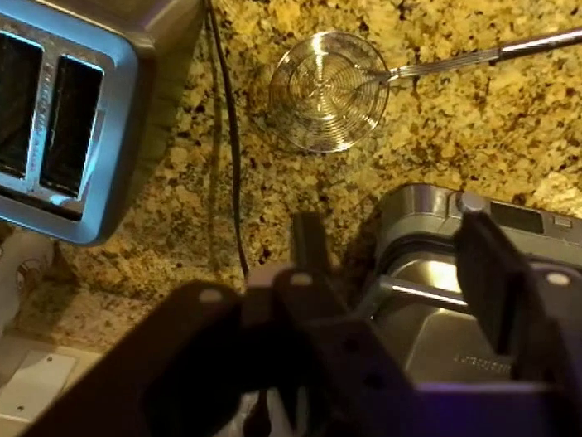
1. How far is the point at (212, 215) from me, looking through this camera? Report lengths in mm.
857 mm
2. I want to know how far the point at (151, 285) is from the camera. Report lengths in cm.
94.3 cm
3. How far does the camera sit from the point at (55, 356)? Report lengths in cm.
86.9 cm
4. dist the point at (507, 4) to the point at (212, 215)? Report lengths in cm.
46.0 cm
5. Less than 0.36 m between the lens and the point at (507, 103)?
no
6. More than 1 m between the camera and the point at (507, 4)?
no
